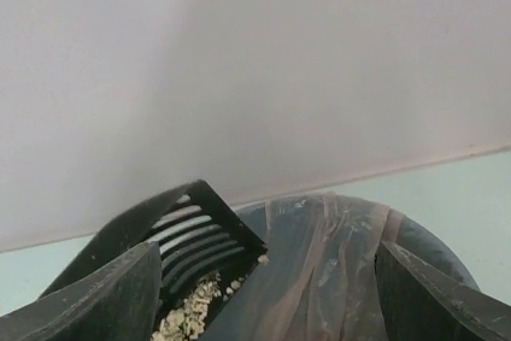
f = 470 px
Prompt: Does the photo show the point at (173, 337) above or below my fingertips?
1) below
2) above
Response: 1

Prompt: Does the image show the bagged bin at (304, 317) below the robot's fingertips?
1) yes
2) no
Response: 1

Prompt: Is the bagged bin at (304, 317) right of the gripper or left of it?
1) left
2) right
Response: 2

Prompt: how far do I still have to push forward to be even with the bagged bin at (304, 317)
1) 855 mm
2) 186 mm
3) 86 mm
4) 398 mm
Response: 3

